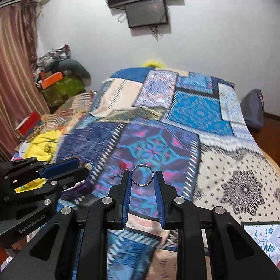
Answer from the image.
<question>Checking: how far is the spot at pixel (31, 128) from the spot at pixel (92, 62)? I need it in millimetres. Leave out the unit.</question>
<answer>1083</answer>
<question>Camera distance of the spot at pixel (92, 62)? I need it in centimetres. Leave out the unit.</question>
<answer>142.7</answer>
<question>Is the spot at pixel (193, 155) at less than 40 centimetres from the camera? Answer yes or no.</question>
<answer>yes</answer>
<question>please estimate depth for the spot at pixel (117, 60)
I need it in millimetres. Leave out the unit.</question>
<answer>1337</answer>
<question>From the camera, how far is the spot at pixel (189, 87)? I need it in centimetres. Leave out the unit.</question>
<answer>59.8</answer>
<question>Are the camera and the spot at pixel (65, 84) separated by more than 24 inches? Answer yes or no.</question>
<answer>yes</answer>
